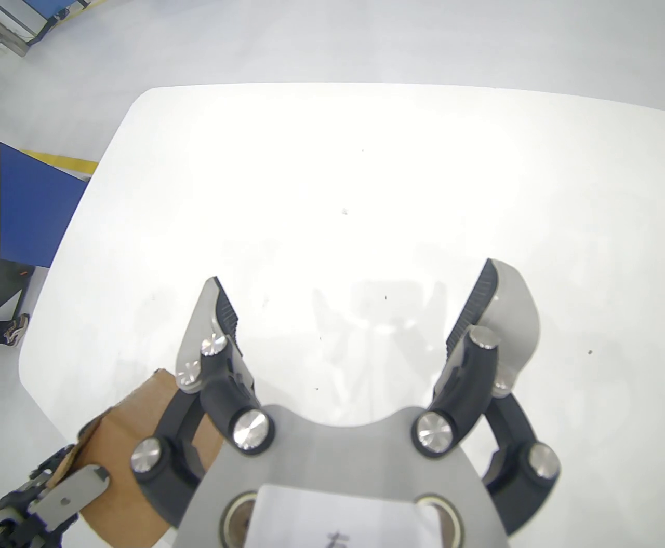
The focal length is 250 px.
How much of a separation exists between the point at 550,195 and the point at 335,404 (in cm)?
27.5

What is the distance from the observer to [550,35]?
1002 millimetres

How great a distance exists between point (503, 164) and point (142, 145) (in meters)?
0.56

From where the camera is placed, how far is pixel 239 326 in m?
0.28

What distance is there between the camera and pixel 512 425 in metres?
0.07

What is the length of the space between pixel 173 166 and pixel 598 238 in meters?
0.53

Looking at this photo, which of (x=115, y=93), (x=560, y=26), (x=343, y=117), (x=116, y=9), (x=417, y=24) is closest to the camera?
(x=343, y=117)

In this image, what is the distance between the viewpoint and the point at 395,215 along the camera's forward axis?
26.3 centimetres

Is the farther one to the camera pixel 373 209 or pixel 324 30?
pixel 324 30

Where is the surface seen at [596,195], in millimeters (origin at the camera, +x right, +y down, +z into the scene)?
(226, -57, 215)

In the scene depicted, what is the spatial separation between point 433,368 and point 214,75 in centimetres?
203.0

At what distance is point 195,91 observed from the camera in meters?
0.41

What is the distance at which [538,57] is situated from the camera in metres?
0.99

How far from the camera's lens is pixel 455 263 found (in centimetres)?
23.5

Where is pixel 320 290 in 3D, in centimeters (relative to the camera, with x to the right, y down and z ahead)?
(-2.0, 3.1, 26.4)

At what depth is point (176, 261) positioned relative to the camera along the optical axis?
12.99 inches

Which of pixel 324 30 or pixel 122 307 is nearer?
pixel 122 307

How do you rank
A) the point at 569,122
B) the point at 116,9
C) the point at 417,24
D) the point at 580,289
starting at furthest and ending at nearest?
the point at 116,9
the point at 417,24
the point at 569,122
the point at 580,289

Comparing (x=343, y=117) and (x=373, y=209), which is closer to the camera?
(x=373, y=209)

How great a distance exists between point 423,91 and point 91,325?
557 millimetres

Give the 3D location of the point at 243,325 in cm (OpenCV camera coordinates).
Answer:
(-10.8, 7.2, 27.7)

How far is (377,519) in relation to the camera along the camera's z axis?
0.04m

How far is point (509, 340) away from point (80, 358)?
527mm
